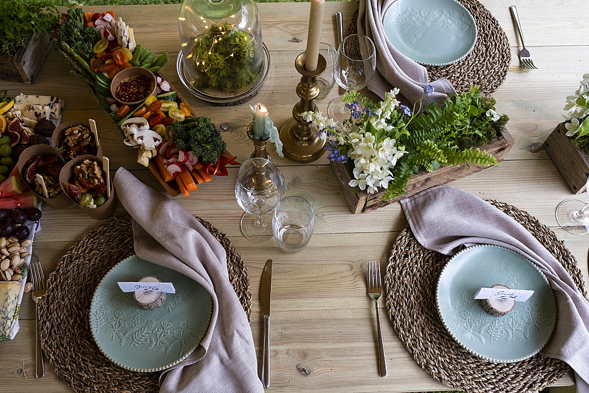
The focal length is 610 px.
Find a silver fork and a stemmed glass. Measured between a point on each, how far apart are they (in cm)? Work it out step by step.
Silver fork: pixel (376, 297), depth ≈ 102.9 cm
Stemmed glass: pixel (352, 69), depth ≈ 113.5 cm
Offset in the image plane ≈ 40.4 cm
Depth offset = 113.5 - 102.9 = 10.6 cm
Straight-line distance = √(offset in the image plane² + depth offset²) = √(40.4² + 10.6²) = 41.8 cm
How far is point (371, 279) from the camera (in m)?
1.044
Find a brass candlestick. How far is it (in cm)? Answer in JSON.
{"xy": [296, 125], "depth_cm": 112.9}
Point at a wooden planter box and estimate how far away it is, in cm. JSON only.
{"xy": [416, 180], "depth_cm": 106.0}
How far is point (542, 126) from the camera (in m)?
1.198
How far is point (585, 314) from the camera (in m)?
0.995
